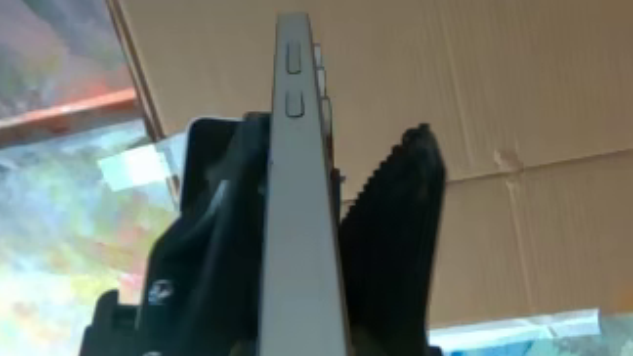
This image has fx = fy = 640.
Distance (the surface at (565, 274), the surface at (614, 233)) - 7.7 cm
depth reading for the surface at (614, 233) - 77.6 cm
distance camera to the surface at (585, 286) - 81.0 cm
Euclidean the surface at (38, 14)–the surface at (585, 286) - 76.3 cm
